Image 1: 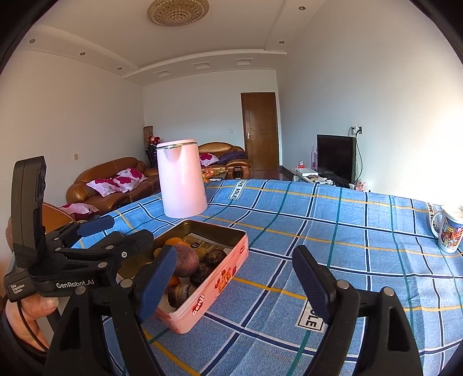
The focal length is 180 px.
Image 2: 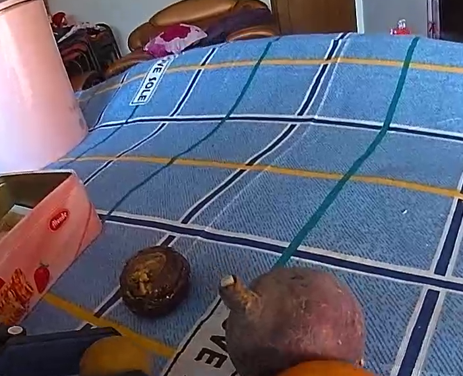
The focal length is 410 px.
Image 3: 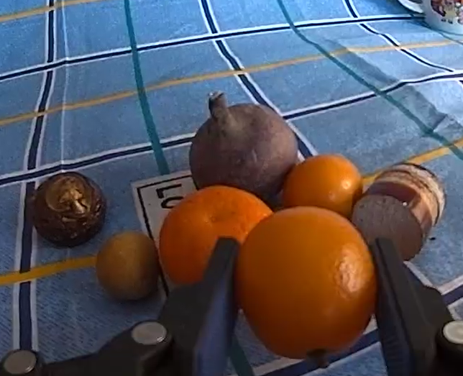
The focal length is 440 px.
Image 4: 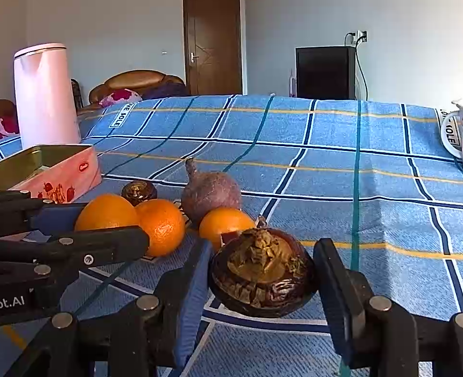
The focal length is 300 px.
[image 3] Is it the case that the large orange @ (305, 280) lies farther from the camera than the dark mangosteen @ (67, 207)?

No

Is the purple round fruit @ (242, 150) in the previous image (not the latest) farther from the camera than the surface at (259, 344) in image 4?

Yes

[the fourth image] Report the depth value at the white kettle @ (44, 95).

0.46m

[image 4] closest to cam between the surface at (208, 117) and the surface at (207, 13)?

The surface at (208, 117)

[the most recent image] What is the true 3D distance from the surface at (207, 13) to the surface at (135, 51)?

1.24m

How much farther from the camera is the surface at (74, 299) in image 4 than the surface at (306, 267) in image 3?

0.07m

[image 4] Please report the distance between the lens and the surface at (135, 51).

3.89m

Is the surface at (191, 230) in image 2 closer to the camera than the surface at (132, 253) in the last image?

No

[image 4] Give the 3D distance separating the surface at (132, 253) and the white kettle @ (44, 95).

0.49m

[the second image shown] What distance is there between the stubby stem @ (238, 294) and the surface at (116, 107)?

0.45m

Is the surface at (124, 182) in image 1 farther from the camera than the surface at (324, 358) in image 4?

Yes

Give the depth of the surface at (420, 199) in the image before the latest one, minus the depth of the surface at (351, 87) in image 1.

-1.08m

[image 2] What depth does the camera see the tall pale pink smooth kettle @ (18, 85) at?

0.43m

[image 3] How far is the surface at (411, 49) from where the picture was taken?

0.36m

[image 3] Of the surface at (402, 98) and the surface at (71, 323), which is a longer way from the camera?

The surface at (402, 98)

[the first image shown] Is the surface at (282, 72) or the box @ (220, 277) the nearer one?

The box @ (220, 277)

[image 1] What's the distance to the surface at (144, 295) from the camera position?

0.07m

